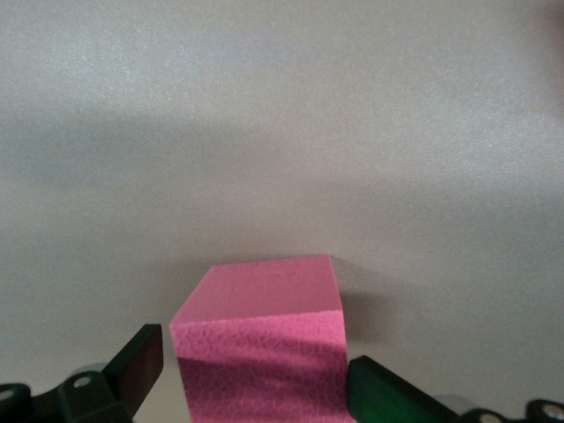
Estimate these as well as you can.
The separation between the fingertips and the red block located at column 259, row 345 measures 5 cm.
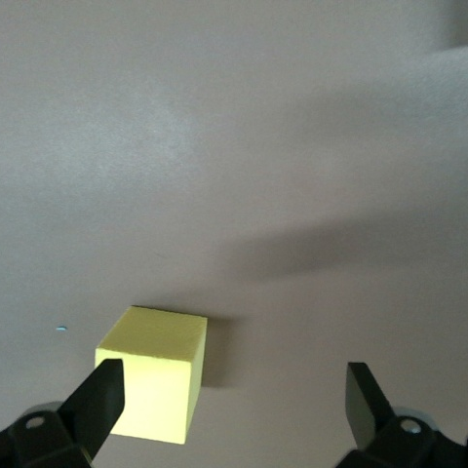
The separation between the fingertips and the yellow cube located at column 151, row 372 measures 9 cm.
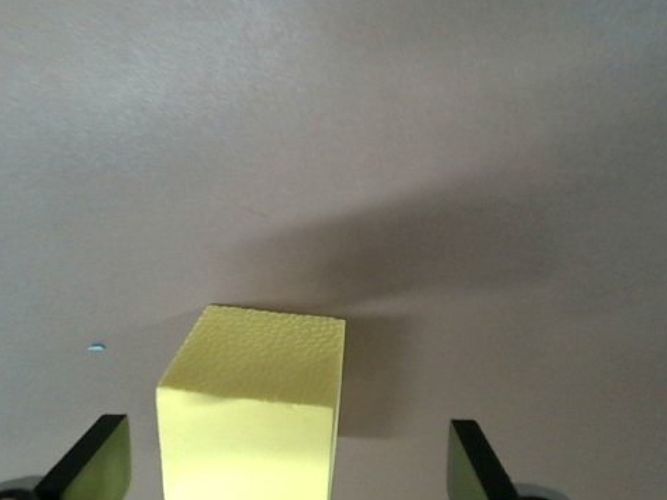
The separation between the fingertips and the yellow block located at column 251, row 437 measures 2 cm.
